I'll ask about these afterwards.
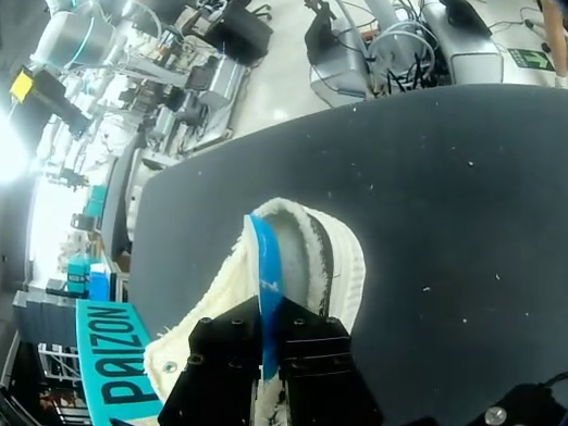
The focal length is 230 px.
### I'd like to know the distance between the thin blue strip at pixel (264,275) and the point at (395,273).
80 millimetres

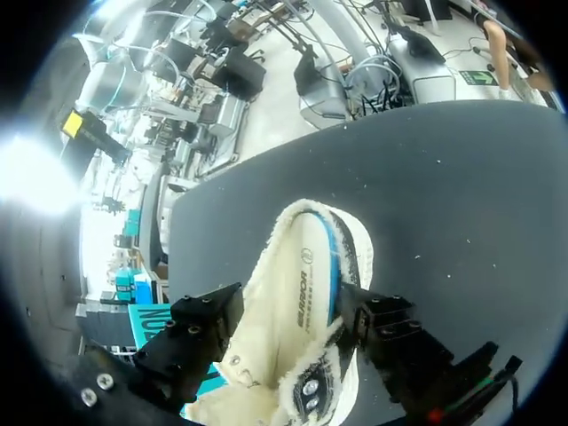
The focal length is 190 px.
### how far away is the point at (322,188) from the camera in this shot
178 millimetres

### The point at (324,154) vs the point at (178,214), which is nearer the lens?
The point at (324,154)

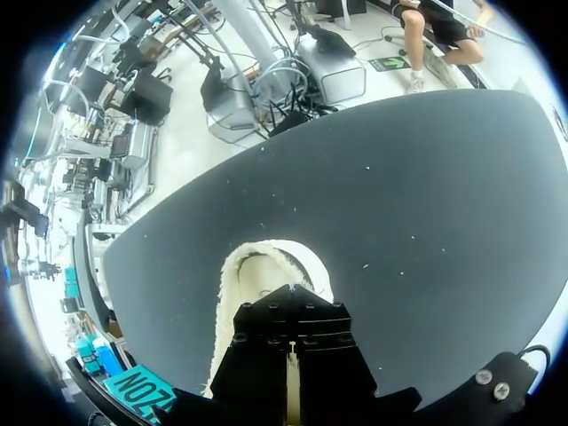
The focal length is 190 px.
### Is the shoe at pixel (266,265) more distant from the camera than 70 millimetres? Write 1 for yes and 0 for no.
1

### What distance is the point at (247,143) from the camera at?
918 millimetres

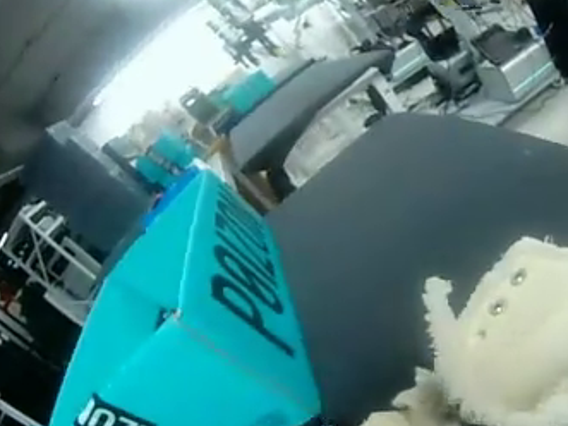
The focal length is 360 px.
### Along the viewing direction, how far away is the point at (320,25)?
3171 millimetres

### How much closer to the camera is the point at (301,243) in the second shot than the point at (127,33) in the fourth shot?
3248 millimetres

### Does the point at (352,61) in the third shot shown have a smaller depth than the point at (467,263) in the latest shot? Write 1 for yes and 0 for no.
0

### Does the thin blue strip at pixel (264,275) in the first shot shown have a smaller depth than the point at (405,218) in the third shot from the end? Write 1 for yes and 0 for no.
1

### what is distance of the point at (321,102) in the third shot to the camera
798 millimetres

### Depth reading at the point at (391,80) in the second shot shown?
585 millimetres

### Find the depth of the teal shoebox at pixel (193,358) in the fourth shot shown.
224 millimetres

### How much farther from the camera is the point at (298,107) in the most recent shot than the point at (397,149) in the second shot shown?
1171 millimetres

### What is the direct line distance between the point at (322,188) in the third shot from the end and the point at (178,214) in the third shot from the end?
387 millimetres

